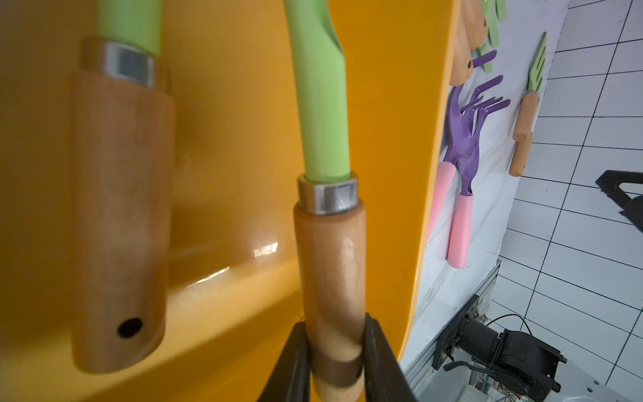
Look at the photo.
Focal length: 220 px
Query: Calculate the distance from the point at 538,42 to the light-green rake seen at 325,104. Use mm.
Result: 536
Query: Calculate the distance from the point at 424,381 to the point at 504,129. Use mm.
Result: 442
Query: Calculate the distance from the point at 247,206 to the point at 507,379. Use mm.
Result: 500
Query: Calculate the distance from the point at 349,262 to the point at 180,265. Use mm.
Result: 76
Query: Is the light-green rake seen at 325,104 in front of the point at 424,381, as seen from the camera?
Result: yep
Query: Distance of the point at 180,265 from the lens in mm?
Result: 96
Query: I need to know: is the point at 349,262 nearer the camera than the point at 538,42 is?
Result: yep
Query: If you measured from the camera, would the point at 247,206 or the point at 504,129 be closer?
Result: point at 247,206
